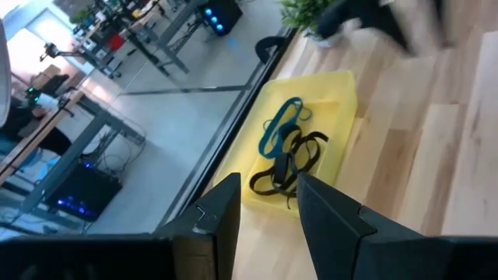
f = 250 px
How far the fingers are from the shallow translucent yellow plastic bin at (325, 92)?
about 16 in
